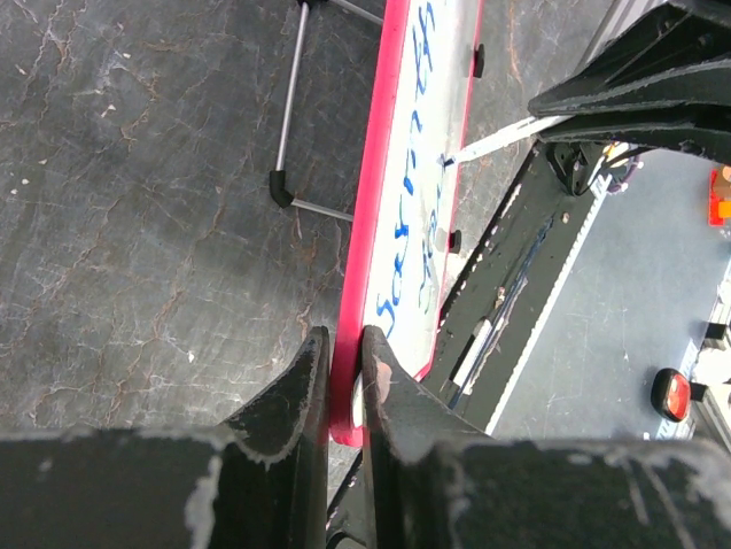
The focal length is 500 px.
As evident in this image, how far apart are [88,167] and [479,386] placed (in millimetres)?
367

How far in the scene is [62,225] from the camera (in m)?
0.260

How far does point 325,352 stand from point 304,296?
0.230m

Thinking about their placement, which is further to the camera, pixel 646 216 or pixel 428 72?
pixel 646 216

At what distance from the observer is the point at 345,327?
0.434 ft

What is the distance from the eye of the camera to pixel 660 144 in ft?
0.812

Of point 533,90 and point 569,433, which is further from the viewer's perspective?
point 569,433

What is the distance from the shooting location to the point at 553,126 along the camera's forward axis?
0.274 meters

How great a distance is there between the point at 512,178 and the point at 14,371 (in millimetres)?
430

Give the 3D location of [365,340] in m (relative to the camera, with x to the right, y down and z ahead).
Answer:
(0.000, 0.018, 0.134)

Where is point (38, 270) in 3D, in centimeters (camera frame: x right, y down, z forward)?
(-17.2, -0.2, 25.4)

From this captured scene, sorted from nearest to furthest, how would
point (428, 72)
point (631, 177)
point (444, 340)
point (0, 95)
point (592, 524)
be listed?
point (592, 524), point (428, 72), point (0, 95), point (444, 340), point (631, 177)

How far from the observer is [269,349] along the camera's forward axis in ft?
1.108

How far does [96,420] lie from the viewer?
0.274 m

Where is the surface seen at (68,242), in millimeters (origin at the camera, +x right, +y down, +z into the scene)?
(-160, -17, 262)

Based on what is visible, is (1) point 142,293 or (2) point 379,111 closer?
(2) point 379,111

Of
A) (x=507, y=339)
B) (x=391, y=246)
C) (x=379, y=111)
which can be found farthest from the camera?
(x=507, y=339)

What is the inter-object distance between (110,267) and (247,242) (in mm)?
84

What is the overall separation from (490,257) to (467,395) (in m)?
0.131

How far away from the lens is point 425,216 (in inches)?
8.90

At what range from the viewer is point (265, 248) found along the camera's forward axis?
1.093ft

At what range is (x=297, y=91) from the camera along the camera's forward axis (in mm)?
343

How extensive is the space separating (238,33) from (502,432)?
16.51 inches
